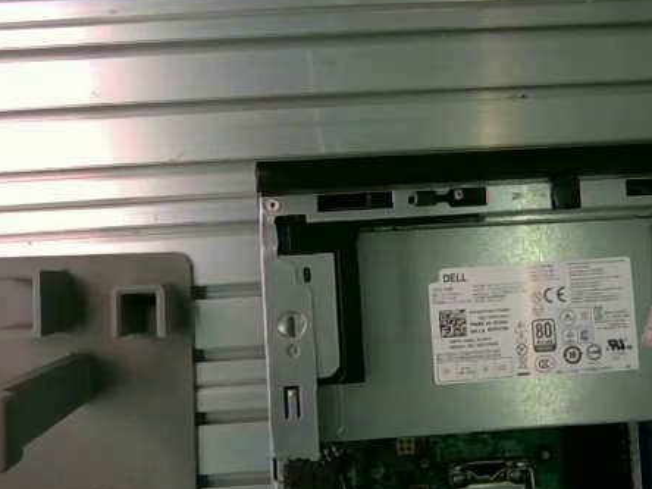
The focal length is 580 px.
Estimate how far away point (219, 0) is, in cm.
37.7
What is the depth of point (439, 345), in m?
0.21
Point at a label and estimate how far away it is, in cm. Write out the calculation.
Position in the image: (510, 322)
Edges: (432, 327), (632, 312)
Span in pixels = sqrt((632 - 432)**2 + (327 - 312)**2) = 201 px
Real span ~ 7.6 cm
Distance from the camera = focal length * real span / span in pixels = 580 * 7.6 / 201 = 21.9 cm
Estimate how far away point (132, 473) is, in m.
0.36
